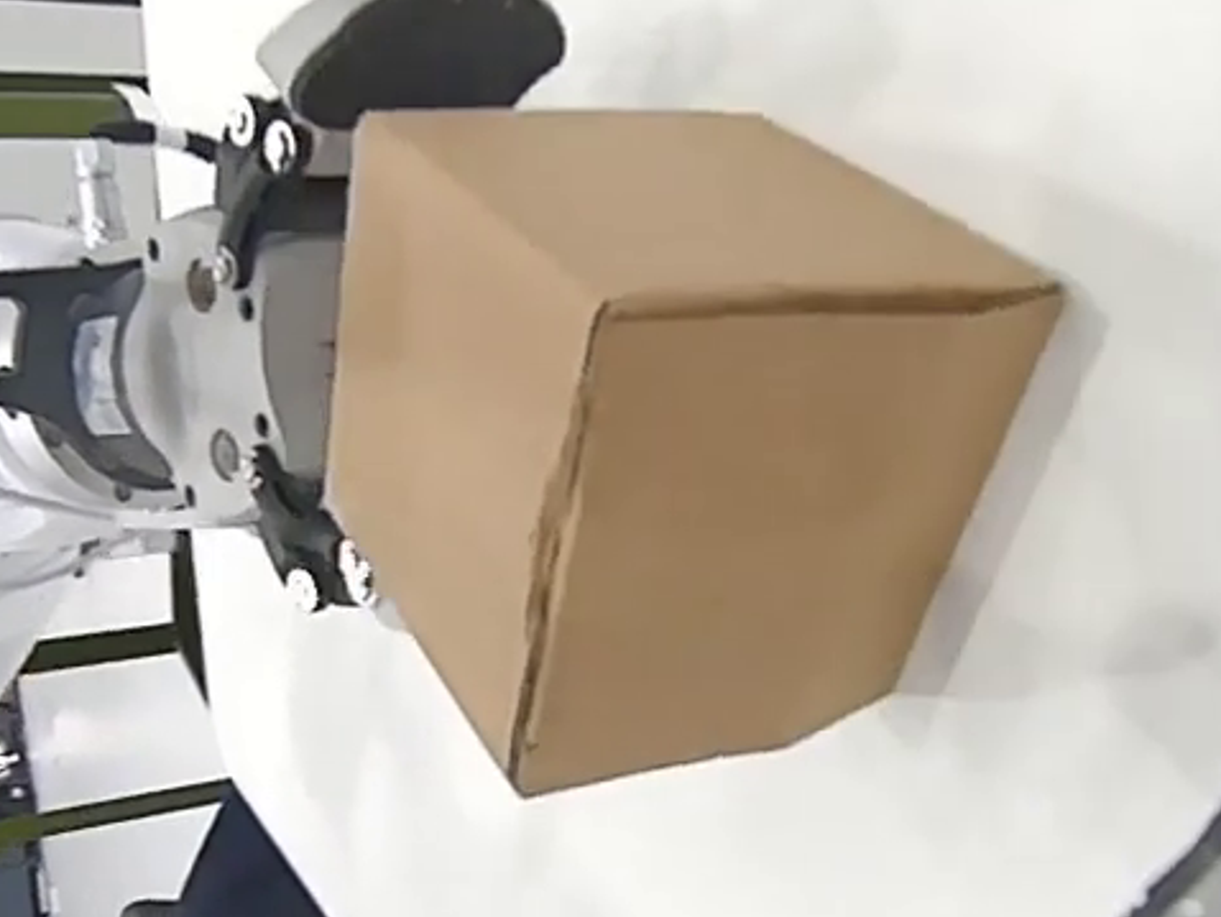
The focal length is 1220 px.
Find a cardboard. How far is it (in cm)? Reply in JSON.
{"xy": [673, 394], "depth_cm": 16.0}
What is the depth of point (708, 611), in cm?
18.8
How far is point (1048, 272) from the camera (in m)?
0.18
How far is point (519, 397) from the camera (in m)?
0.17
